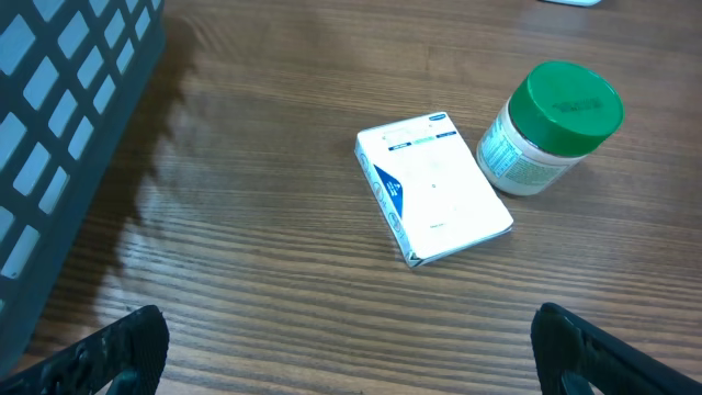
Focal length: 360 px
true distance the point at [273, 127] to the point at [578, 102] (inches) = 8.8
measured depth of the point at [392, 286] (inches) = 9.6
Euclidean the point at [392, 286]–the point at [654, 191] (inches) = 9.9
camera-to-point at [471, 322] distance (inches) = 9.4
